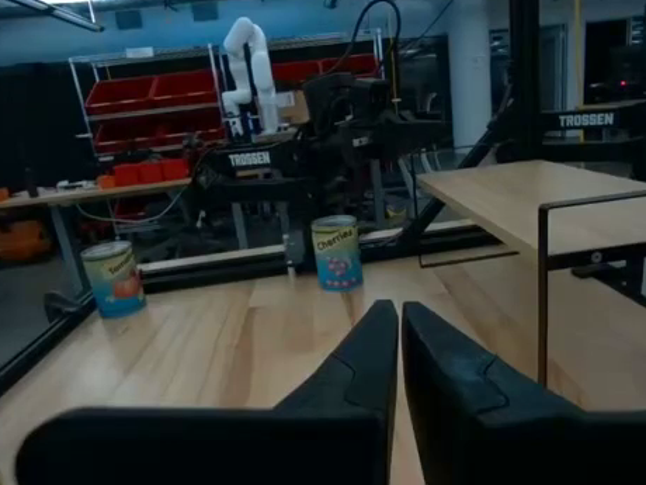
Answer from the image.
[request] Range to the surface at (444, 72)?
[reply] about 13.7ft
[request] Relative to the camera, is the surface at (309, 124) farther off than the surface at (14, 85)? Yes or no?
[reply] no
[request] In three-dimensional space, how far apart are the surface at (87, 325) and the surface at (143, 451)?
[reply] about 2.4ft
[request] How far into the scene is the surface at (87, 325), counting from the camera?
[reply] about 2.2ft
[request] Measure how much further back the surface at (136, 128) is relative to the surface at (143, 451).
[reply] about 13.4ft
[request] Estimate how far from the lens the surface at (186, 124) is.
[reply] about 13.6ft
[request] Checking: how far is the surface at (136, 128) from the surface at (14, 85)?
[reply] about 3.0ft
